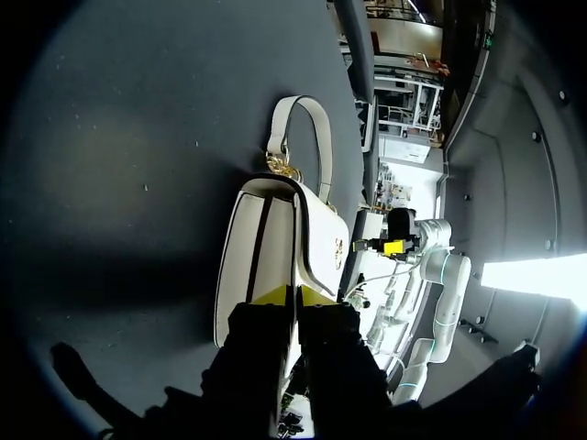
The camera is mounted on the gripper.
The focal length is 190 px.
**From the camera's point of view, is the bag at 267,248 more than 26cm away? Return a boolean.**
False

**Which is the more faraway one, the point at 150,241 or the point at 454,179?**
The point at 454,179

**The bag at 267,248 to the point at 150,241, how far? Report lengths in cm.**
6.8cm

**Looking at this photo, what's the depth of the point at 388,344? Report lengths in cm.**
413.6cm

